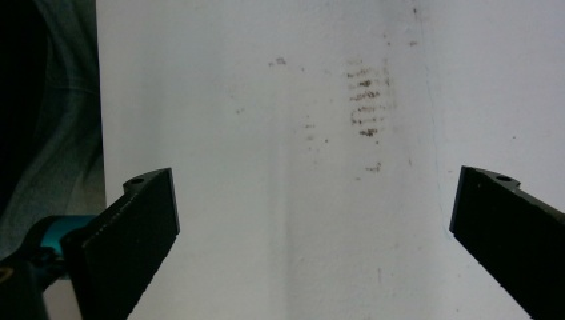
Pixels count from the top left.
(1) Going by depth from the camera, is the spot at (73, 24) the nearer one relative to the spot at (403, 131)?
Solution: no
(2) I want to know how far the spot at (171, 60) is from the camera. Tell me briefly.
Solution: Looks like 26.1 cm.
(3) Which is at a greater distance from the camera, the spot at (64, 178) or the spot at (211, 227)? Answer in a sentence.
Solution: The spot at (64, 178) is further away.
(4) So how far away from us is the spot at (212, 194) in this picture? Answer in a sentence.
Solution: I'd estimate 25.7 cm.
(5) Can you measure the spot at (211, 227) to the spot at (212, 194)? Tell me briefly.
Solution: Estimated: 2.9 cm.
(6) Could you work out the distance between the spot at (553, 107) and the spot at (73, 24)? Tell me briefly.
Solution: Around 52.3 cm, point to point.
(7) Judging from the image, how far is the spot at (64, 178) from the spot at (403, 131)? Answer in a sentence.
Solution: My estimate is 35.6 cm.
